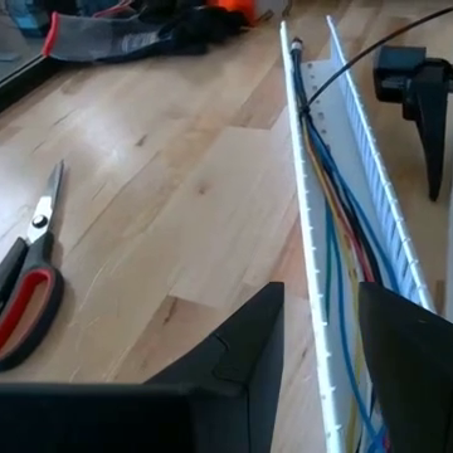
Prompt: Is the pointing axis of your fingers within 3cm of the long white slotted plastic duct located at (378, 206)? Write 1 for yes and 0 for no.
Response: 0

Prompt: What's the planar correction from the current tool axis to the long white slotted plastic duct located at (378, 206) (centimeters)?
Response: right 5.2cm, then down 2.2cm

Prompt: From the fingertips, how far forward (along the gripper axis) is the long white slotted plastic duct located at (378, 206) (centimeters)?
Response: 16.0cm

